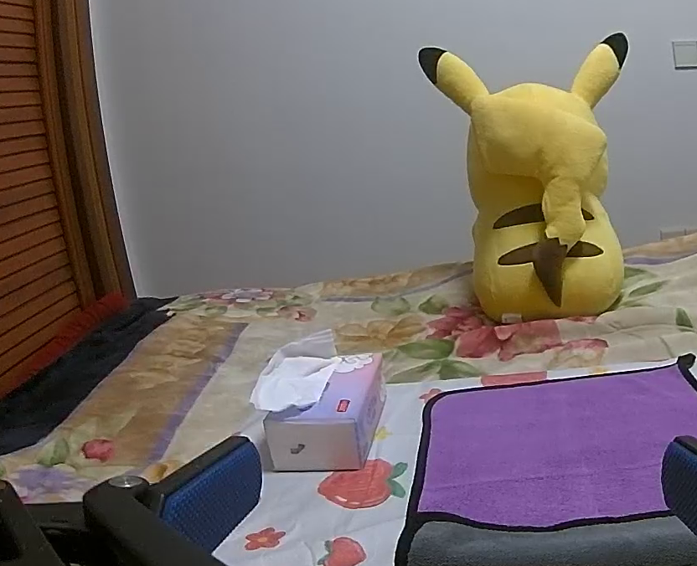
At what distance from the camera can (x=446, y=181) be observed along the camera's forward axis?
1.877m

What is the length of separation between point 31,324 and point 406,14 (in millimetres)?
1398

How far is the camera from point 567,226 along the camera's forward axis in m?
0.826

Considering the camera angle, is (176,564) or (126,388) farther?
(126,388)

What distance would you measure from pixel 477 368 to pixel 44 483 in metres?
0.537

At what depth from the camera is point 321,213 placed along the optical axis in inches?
77.80

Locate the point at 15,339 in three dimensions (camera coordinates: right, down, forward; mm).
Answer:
(-510, 79, 846)

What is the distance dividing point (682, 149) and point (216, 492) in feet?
6.428

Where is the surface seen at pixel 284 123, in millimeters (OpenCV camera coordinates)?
(-212, -498, 1920)

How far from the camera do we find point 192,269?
211.2cm

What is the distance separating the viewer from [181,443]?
26.89 inches

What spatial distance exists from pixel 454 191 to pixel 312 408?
1.415 m

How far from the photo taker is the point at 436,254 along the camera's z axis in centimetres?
194.1

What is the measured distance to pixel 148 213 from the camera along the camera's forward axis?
6.847 ft

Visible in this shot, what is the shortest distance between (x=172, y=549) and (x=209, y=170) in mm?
2015

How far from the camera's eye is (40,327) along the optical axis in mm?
917

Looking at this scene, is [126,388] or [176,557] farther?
[126,388]

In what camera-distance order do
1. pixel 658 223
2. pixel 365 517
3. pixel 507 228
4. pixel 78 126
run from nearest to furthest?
pixel 365 517 < pixel 507 228 < pixel 78 126 < pixel 658 223

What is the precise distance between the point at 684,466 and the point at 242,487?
99 millimetres

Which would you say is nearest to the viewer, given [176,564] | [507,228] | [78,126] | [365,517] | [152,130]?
[176,564]

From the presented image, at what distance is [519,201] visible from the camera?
88.9 centimetres

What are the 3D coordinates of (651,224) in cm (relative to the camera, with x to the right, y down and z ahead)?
(94.4, -19.0, 179.2)

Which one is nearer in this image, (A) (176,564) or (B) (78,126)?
(A) (176,564)
